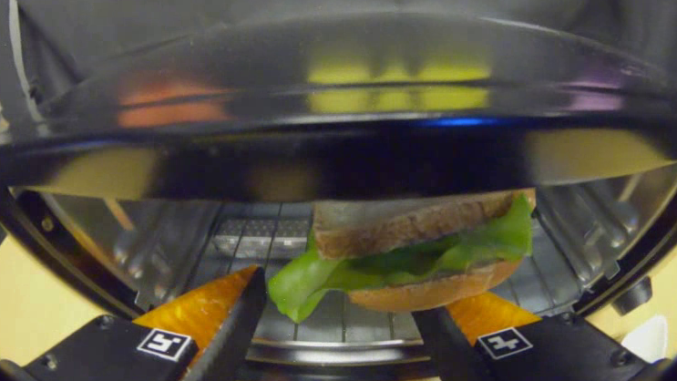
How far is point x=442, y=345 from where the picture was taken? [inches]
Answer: Approx. 3.7 inches
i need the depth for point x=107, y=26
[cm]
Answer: Approx. 34.5 centimetres
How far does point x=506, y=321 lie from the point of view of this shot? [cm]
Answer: Approx. 9.0 centimetres
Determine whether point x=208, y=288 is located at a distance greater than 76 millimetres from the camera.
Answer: Yes
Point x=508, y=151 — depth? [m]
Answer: Approx. 0.062 metres
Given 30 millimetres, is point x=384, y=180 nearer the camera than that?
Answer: No
